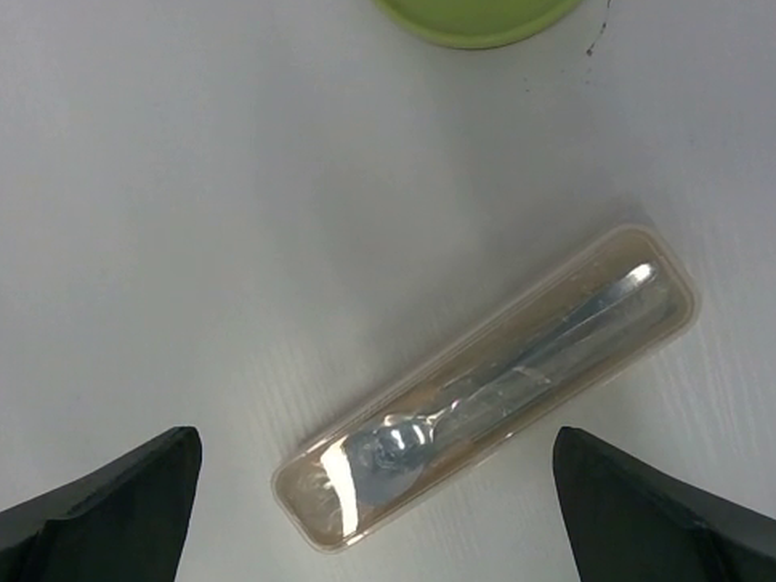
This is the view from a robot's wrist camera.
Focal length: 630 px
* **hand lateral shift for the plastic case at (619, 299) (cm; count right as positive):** +10.1
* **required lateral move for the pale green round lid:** right
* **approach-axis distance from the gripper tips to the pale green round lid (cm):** 19.1
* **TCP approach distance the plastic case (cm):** 10.6
